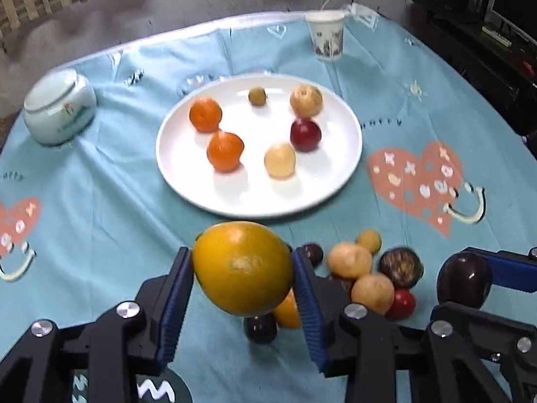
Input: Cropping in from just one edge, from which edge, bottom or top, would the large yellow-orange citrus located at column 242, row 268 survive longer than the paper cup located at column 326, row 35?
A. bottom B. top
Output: B. top
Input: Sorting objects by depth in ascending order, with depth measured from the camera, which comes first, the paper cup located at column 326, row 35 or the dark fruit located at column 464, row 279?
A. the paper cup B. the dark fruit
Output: B. the dark fruit
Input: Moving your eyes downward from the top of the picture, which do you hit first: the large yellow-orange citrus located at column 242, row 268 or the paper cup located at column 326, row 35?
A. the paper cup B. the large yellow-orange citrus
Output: A. the paper cup
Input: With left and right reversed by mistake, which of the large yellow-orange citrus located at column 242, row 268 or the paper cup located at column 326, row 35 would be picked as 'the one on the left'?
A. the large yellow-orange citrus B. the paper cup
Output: B. the paper cup
